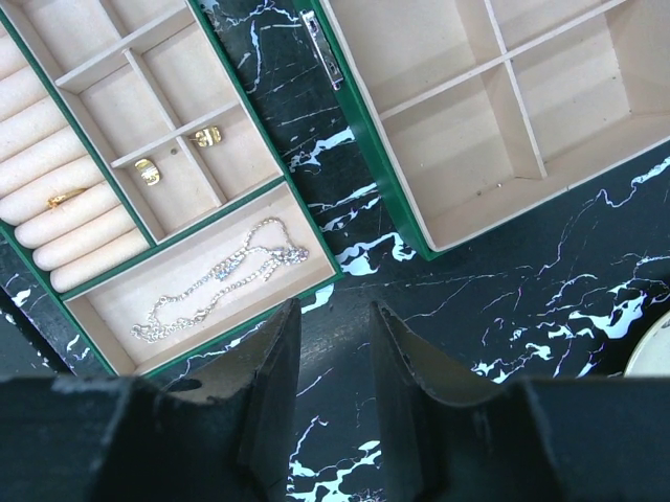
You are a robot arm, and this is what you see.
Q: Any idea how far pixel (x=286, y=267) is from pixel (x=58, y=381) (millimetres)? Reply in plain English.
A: About 226mm.
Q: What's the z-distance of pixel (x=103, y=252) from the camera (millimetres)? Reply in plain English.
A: The depth is 234mm.
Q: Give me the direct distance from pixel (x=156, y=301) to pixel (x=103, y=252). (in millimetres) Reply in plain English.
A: Around 45mm.
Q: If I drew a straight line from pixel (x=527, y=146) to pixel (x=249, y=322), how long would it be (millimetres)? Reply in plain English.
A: Roughly 191mm in a straight line.
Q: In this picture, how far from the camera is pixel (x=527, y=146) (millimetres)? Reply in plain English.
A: Maybe 231mm.
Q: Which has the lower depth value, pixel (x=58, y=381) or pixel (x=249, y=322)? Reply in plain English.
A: Pixel (x=58, y=381) is closer to the camera.
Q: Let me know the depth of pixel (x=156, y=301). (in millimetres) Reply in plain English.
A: Roughly 259mm from the viewpoint.
